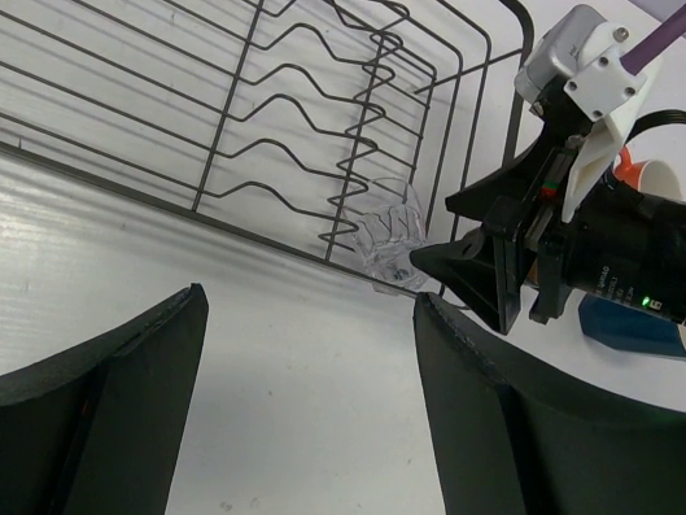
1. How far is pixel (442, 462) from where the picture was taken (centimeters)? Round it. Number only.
12
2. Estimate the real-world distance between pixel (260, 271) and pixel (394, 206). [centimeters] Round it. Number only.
14
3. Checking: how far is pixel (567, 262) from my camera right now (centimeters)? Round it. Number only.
25
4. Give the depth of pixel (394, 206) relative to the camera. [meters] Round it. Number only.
0.46
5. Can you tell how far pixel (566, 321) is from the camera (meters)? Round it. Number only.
0.57
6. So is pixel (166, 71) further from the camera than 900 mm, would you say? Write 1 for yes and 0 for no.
0
